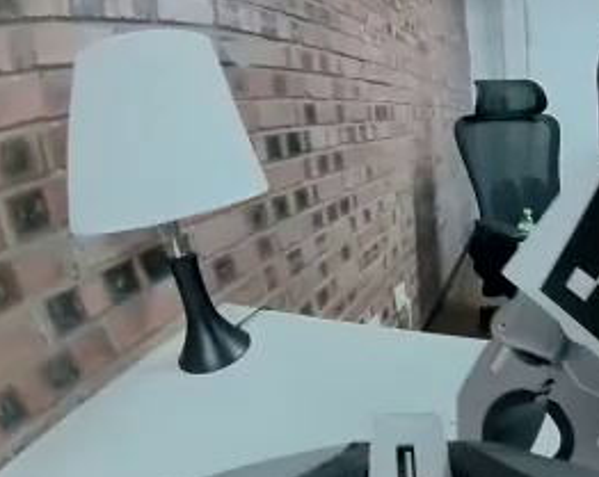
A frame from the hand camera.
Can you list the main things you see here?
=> I see a table lamp, a white tabletop, a brick-patterned wall, a black office chair, and some gray and white equipment on the right.
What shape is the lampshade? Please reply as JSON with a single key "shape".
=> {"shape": "tapered cylinder, narrower at the top"}
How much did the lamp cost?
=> I can't tell the lamp's price from the photo.
what is distance of pixel x=316, y=281 to the camera
Answer in inches. Just the number.
=> 30.6
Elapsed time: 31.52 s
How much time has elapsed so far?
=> The elapsed time is 31.52 s.
